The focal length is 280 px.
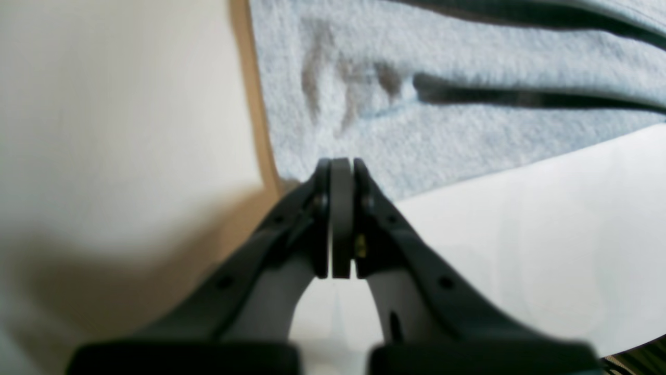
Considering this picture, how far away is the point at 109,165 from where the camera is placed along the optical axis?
17.2cm

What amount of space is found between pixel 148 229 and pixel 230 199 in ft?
0.19

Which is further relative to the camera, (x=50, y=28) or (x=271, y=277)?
(x=50, y=28)

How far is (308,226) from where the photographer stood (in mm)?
87

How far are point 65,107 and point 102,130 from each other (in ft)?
0.10

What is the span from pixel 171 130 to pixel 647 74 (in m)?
0.25

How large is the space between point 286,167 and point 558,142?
0.14 m

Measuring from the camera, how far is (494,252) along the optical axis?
5.98 inches

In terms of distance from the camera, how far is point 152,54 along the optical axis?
16.5 centimetres

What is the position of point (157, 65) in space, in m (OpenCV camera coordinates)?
(-0.106, -0.073, 0.165)

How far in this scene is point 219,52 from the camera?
16.0cm

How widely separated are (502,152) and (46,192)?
275 millimetres

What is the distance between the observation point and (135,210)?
172 millimetres

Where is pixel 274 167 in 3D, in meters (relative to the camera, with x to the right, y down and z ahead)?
(-0.036, -0.013, 0.160)

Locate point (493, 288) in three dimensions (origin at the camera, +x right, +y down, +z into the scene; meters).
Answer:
(0.084, 0.053, 0.153)

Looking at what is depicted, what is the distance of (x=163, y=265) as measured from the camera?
0.17m

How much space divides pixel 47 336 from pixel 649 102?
37.6cm

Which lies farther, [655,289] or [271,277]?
[655,289]

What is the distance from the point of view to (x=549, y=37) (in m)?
0.14

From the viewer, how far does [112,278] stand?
0.18 meters
